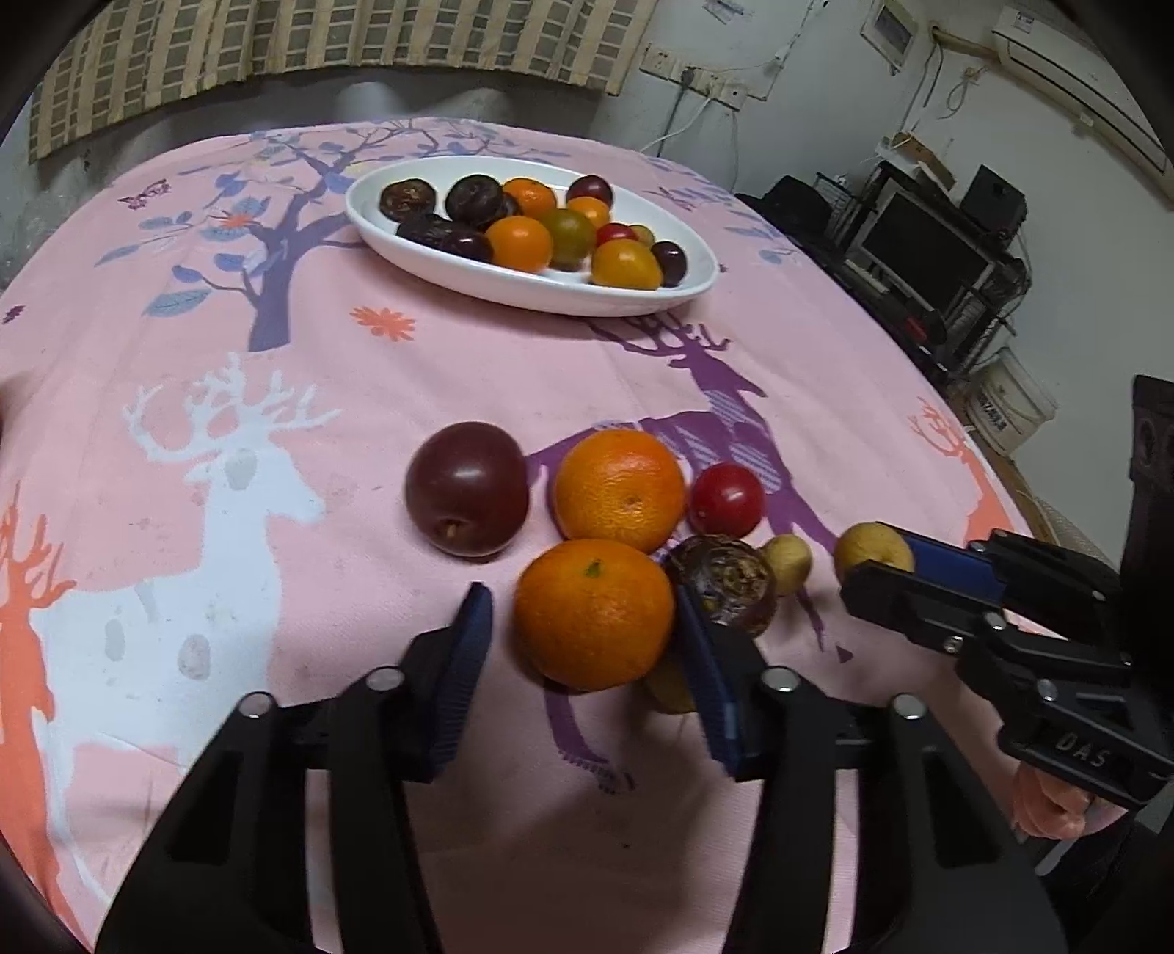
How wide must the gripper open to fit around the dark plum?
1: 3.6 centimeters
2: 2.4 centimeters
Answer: 1
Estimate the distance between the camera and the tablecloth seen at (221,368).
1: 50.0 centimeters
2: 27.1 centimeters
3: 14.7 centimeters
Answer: 3
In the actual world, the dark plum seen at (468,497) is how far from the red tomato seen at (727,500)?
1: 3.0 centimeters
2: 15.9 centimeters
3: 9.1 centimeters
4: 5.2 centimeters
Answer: 3
